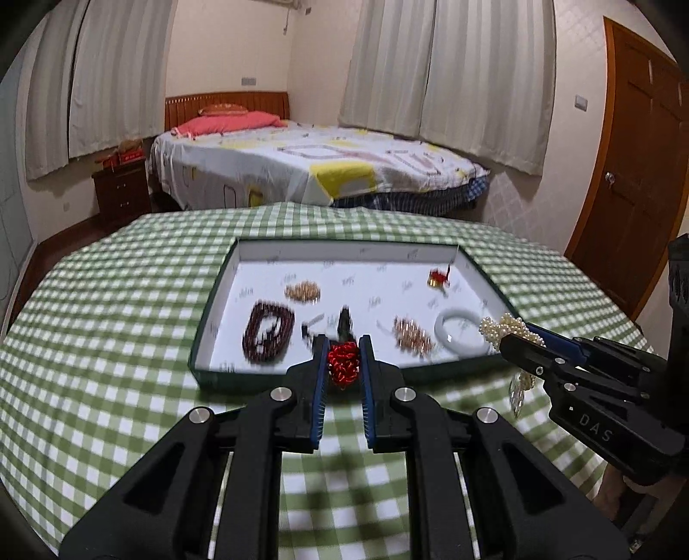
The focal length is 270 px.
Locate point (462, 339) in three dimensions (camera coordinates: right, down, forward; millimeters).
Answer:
(127, 66, 260)

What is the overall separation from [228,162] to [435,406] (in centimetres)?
91.6

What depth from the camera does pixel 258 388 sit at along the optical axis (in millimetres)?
183

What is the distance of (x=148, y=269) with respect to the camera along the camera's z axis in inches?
12.02

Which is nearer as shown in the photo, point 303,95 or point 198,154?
point 198,154

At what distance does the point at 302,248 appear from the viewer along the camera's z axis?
0.35 m

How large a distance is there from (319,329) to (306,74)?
2815 mm

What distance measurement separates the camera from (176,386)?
7.05 inches

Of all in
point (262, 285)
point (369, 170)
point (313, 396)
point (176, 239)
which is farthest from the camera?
point (369, 170)

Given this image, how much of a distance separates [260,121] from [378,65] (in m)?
1.04

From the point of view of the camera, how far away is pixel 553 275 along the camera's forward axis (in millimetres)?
419

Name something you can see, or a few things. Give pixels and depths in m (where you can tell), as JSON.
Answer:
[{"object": "white bangle", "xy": [460, 330]}, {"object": "shallow white tray", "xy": [224, 282], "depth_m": 0.272}, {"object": "bed", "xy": [310, 159]}, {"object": "wooden door", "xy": [637, 172]}, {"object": "red bead ornament", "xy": [343, 362], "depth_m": 0.115}, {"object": "dark nightstand", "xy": [120, 189]}]

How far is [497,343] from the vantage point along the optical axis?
0.15 metres

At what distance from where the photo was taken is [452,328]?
0.27m

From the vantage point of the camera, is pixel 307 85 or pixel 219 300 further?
pixel 307 85

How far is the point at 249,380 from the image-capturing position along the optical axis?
0.572ft

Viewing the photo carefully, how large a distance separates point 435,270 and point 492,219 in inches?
61.19

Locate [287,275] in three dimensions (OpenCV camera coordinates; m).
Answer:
(-0.071, -0.003, 0.325)
